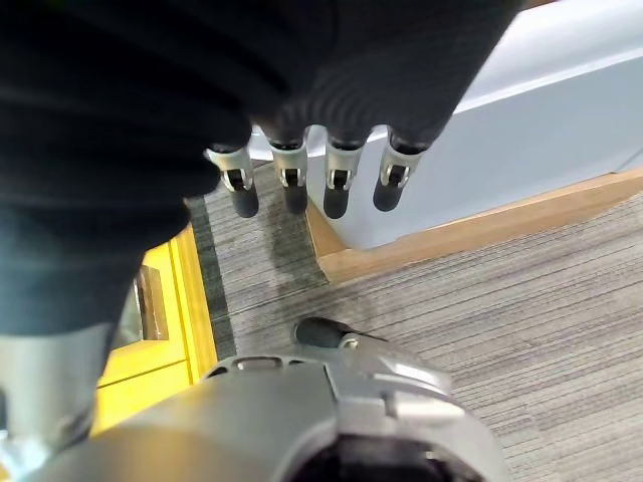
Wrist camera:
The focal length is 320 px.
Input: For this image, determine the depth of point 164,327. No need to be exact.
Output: 40 cm
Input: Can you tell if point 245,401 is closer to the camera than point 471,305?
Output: Yes
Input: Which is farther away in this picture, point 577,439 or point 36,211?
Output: Point 577,439
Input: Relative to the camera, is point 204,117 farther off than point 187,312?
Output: No
